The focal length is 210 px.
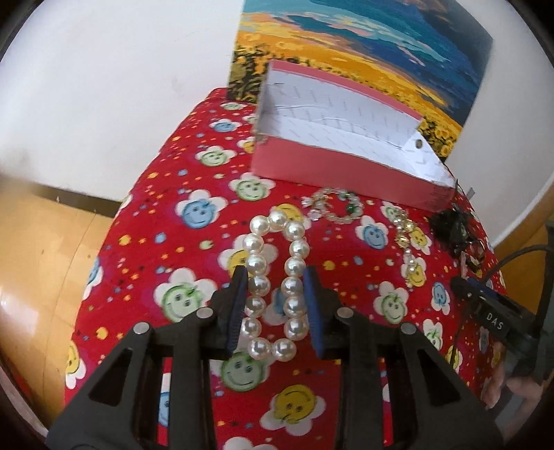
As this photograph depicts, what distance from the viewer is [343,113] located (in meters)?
0.301

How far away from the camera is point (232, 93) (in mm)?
316

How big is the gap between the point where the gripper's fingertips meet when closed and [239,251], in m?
0.036

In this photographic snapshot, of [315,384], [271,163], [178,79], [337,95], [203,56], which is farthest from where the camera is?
[178,79]

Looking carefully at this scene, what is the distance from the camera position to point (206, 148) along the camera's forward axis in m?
0.219

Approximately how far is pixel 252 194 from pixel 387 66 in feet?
1.083

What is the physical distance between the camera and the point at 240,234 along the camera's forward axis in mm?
163

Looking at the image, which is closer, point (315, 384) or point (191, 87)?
point (315, 384)

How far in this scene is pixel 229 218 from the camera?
16.9cm

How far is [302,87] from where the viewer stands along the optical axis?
10.52 inches

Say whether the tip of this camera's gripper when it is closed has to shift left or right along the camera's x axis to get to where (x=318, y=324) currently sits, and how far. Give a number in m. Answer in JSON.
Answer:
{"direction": "right", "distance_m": 0.018}

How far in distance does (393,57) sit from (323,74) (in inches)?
6.00

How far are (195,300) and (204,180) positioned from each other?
0.111 meters

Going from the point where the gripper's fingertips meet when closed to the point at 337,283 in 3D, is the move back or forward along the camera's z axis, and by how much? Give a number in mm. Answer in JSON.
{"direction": "forward", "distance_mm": 23}

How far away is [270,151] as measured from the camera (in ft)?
0.591

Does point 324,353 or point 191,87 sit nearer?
point 324,353

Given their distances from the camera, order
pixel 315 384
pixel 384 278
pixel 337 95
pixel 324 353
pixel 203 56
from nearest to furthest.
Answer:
pixel 324 353
pixel 315 384
pixel 384 278
pixel 337 95
pixel 203 56

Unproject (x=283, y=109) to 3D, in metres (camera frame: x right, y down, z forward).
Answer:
(0.015, -0.175, 0.301)

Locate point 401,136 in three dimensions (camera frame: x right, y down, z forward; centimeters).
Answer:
(23.5, -15.4, 31.7)

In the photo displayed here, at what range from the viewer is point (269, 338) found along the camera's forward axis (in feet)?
0.394

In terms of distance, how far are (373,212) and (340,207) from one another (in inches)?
1.69

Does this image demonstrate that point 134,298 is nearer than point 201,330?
No

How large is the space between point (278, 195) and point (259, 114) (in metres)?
0.085

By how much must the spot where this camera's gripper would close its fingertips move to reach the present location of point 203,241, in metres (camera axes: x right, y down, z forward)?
(-0.052, -0.019, 0.022)

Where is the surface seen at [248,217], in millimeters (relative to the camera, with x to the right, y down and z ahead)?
(-21, -3, 173)

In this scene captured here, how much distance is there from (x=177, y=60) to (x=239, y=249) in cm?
40.6

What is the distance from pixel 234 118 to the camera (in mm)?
276
